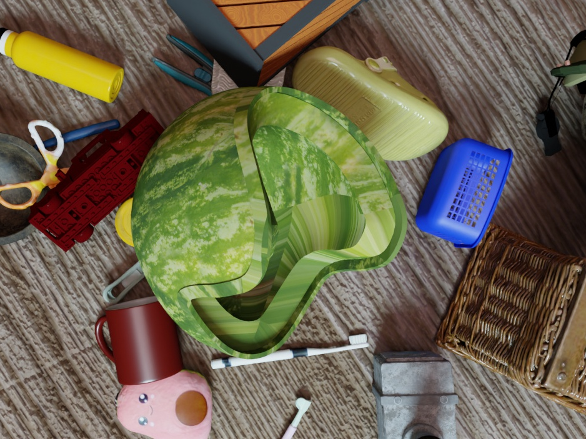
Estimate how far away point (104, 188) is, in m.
0.602
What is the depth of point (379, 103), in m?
0.605
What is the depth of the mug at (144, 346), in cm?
64.6
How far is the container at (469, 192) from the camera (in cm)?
63.7
